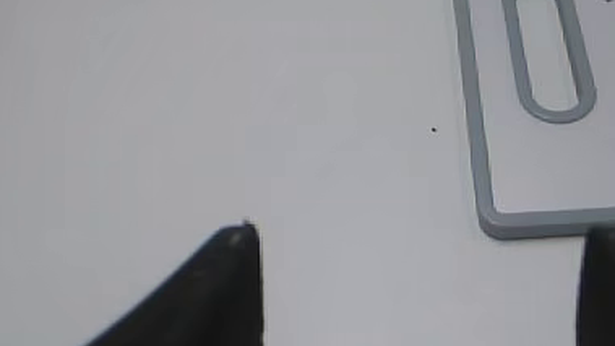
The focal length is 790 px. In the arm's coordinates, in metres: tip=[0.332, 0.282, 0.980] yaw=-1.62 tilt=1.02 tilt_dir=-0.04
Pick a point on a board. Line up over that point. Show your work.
Board: at (466, 65)
Where the gripper would land: below the image
Offset right in the image ≈ 0.027 m
Offset up in the image ≈ 0.222 m
Image right, in the arm's axes = (cos(yaw), sin(yaw)) = (cos(-1.62), sin(-1.62)) = (-0.049, -0.999)
Image up, in the arm's axes = (-sin(yaw), cos(yaw)) = (0.999, -0.049)
Move = offset right × image right + offset up × image up = 0.027 × (-0.049, -0.999) + 0.222 × (0.999, -0.049) = (0.220, -0.038) m
Target = tip + move = (0.332, 0.282) + (0.220, -0.038) = (0.552, 0.244) m
Distance to move = √(0.220² + (-0.038)²) = 0.223 m
Already lined up (within 0.02 m)? 0.223 ≥ 0.02, so no
